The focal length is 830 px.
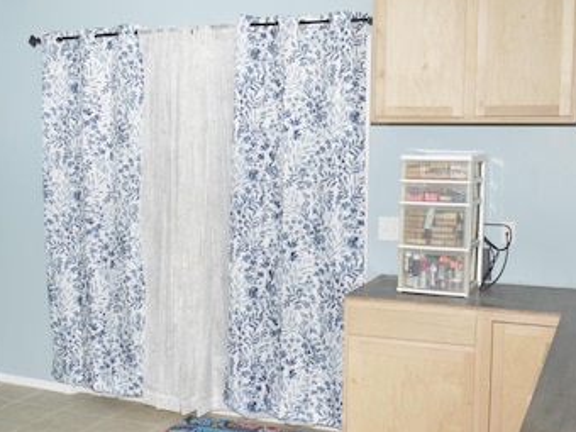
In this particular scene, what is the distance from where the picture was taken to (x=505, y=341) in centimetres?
339

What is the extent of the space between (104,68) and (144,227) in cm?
90

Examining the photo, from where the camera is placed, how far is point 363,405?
3602 millimetres

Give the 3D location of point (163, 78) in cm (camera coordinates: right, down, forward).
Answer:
(-67, -73, 442)

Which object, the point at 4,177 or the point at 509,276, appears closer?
the point at 509,276

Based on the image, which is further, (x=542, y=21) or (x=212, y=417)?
(x=212, y=417)

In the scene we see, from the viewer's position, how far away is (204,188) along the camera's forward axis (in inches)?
172

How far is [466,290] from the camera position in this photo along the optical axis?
3.58 m

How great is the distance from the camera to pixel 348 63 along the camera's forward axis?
4.04m

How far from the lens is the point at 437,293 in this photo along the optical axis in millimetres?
3638

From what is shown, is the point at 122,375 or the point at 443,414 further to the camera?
the point at 122,375

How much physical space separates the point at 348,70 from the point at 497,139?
771mm

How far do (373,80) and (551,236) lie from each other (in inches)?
41.8

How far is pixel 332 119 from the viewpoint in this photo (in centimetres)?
408

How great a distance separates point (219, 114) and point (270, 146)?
1.14 ft

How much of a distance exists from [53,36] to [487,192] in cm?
251

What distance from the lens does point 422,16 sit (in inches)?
144

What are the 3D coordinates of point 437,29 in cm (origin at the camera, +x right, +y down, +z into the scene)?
(64, -80, 363)

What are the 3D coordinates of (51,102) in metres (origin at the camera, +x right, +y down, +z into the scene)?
(-1.34, -0.64, 4.64)

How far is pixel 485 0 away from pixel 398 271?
120cm

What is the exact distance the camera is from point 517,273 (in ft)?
12.7
